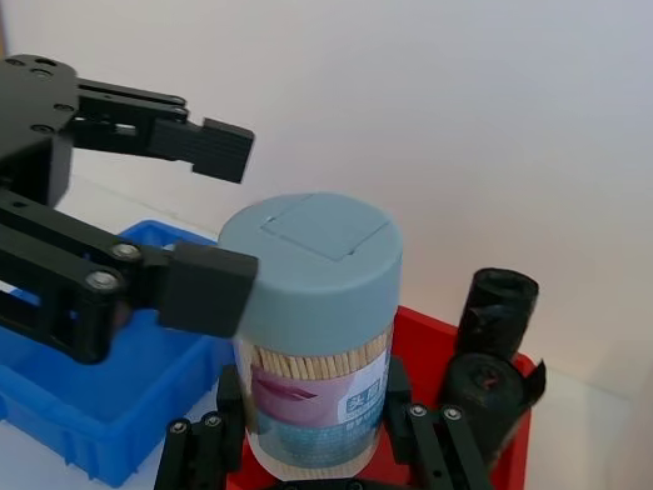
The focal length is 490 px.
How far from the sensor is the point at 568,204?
45.8 centimetres

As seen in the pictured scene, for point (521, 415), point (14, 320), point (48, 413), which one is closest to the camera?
point (14, 320)

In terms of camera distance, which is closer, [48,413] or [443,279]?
[48,413]

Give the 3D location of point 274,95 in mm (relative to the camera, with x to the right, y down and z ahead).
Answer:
(-58, -166, 539)

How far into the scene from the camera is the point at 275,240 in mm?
122

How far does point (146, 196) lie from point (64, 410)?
425mm

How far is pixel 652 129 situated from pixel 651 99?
2.4cm

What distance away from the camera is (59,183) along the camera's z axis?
4.89 inches

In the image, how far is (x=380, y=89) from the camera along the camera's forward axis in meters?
0.486

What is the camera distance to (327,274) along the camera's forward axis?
0.364 feet

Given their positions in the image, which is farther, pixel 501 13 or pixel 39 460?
pixel 501 13

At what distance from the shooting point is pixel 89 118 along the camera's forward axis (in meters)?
0.153

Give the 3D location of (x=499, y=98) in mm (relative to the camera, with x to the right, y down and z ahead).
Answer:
(155, -132, 444)

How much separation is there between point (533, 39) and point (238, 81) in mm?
307

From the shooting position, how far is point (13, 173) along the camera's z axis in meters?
0.103

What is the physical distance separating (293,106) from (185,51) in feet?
0.503

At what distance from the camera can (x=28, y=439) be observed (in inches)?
14.67

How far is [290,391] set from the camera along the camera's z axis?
125 mm

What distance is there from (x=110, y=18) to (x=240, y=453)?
24.22 inches

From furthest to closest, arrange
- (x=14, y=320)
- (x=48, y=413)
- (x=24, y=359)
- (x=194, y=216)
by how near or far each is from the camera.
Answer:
(x=194, y=216)
(x=24, y=359)
(x=48, y=413)
(x=14, y=320)

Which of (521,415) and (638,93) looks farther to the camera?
(638,93)

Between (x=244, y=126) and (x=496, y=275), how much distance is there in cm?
34.3

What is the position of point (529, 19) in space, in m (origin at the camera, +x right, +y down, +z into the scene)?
(0.169, -0.188, 0.409)
